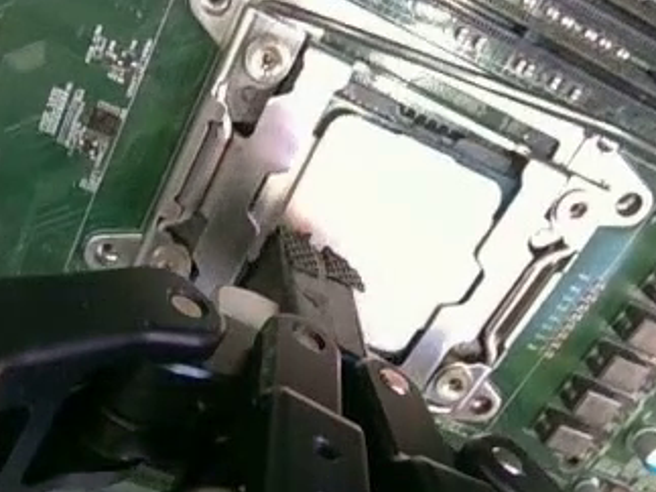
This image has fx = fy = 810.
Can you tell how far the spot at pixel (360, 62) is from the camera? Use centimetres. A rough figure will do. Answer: 15
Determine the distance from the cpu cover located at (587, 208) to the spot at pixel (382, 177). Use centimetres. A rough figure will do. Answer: 4
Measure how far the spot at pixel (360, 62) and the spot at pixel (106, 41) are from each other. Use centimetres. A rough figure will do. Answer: 5
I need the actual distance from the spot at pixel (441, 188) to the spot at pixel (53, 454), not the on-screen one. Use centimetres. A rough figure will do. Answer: 9
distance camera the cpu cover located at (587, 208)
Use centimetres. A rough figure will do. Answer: 17
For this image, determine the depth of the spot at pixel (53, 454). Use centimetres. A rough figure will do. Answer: 10
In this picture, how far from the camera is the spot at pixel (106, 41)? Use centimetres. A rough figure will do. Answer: 15
